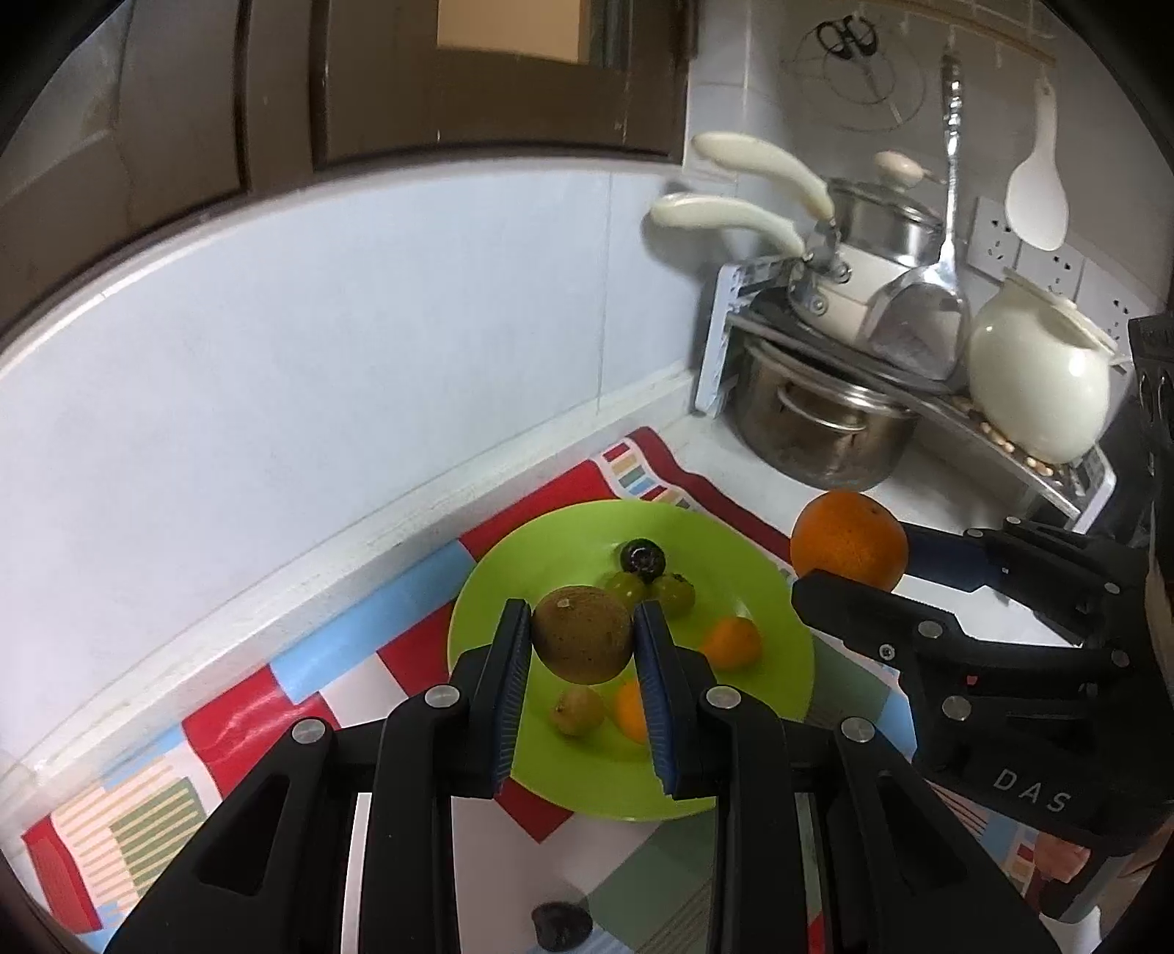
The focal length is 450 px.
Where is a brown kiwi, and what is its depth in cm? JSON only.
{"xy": [580, 624], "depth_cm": 11.0}
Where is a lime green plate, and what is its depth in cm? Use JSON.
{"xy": [601, 773], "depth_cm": 19.9}
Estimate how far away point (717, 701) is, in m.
0.076
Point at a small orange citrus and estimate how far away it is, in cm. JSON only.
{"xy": [845, 534], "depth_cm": 12.0}
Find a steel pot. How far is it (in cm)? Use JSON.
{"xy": [817, 425], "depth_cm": 34.7}
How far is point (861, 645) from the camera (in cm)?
10.1
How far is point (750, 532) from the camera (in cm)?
34.4
